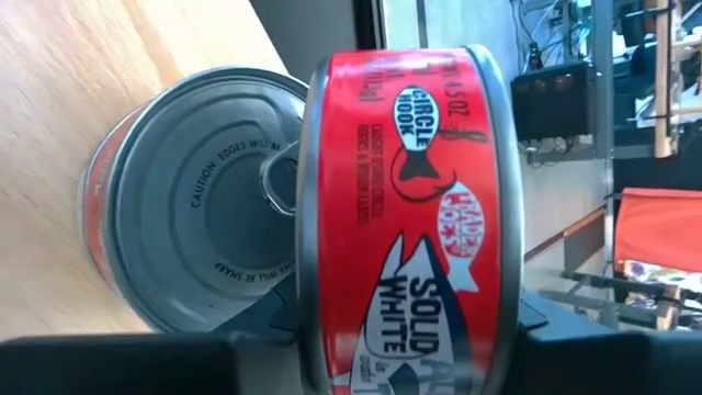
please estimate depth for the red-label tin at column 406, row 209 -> 6.0cm from the camera.
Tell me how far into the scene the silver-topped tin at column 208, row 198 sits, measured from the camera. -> About 9.9cm.
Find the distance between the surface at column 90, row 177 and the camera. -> Depth: 11.5cm.
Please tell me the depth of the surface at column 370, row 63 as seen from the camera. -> Around 7.3cm.
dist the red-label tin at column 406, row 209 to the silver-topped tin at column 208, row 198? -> Best guess: 6.3cm.
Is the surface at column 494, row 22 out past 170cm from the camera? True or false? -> True.
